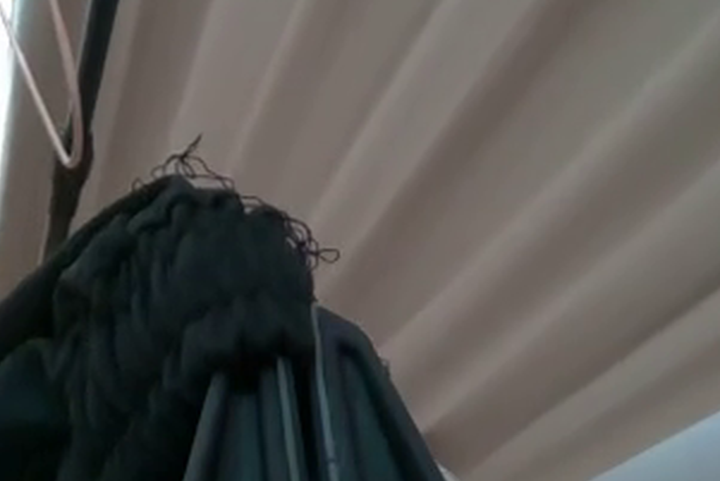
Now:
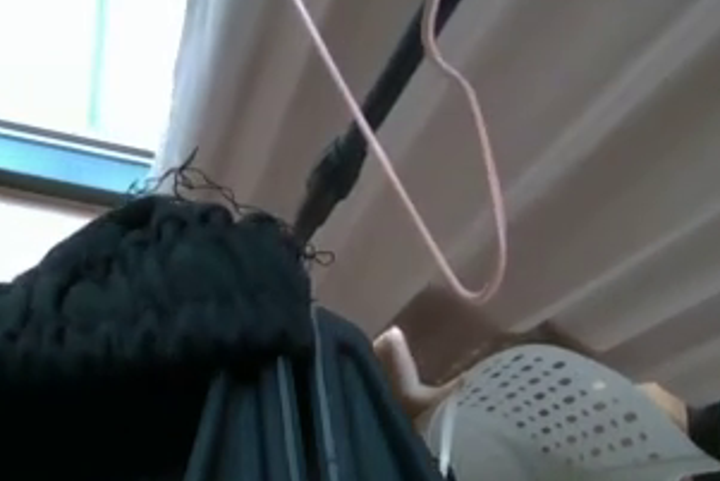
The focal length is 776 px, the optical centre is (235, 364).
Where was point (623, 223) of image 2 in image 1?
[400, 295]
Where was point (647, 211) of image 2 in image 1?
[416, 282]
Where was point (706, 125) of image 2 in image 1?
[441, 193]
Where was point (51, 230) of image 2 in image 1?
out of view
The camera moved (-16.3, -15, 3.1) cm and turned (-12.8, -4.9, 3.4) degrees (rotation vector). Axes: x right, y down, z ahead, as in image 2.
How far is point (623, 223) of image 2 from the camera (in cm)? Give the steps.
Match in image 1: (400, 295)
Lens distortion: small
Corrected for the turn = (400, 295) rotated by (12.8, 4.9, -3.4) degrees = (471, 97)
Shift in x = 471 − 623 = -152 px
Pixels from centre = 471 − 235 = 236 px
Depth = (focal length × move right − pixels from centre × move ahead) ÷ shift = (776 × (-16.3) − 236 × 3.1) ÷ (-152) = (-12648.8 − 731.6) ÷ (-152) = -13380.4 ÷ (-152) = 88.0 cm
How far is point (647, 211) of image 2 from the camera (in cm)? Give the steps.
Match in image 1: (416, 282)
Lens distortion: small
Corrected for the turn = (416, 282) rotated by (12.8, 4.9, -3.4) degrees = (488, 81)
Shift in x = 488 − 647 = -159 px
Pixels from centre = 488 − 235 = 253 px
Depth = (focal length × move right − pixels from centre × move ahead) ÷ shift = (776 × (-16.3) − 253 × 3.1) ÷ (-159) = (-12648.8 − 784.3) ÷ (-159) = -13433.1 ÷ (-159) = 84.5 cm
